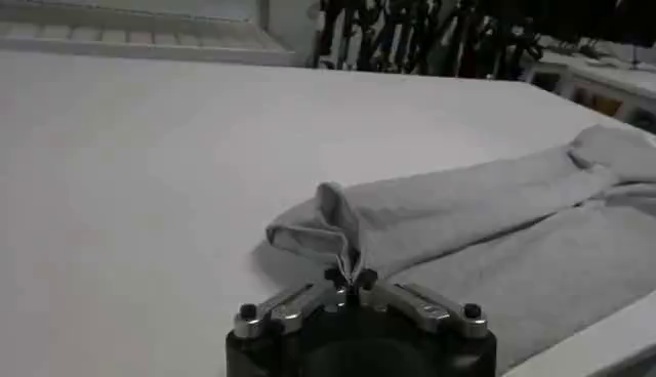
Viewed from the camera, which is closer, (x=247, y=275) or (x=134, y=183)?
(x=247, y=275)

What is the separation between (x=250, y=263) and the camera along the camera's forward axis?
9.20 inches

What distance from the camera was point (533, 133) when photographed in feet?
1.81

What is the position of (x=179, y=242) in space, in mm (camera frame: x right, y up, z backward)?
(-106, -35, -240)

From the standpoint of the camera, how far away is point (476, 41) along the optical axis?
4.866 ft

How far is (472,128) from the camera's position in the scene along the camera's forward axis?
0.52 m

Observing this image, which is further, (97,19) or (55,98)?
(97,19)

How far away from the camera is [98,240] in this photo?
0.753 feet

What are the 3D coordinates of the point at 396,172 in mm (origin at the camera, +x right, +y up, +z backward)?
(73, 22, -366)

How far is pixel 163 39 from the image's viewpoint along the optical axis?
0.90 meters

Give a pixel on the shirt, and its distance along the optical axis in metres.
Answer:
[513,219], 0.304 metres

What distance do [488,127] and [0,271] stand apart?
0.58 meters

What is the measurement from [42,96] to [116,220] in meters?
0.26

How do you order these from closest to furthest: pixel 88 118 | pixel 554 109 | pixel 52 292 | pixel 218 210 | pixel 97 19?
pixel 52 292 < pixel 218 210 < pixel 88 118 < pixel 554 109 < pixel 97 19

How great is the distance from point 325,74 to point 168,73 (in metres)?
0.27

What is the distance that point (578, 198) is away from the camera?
0.36 m

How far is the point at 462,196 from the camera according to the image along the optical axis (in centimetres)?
31.4

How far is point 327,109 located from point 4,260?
38.3 cm
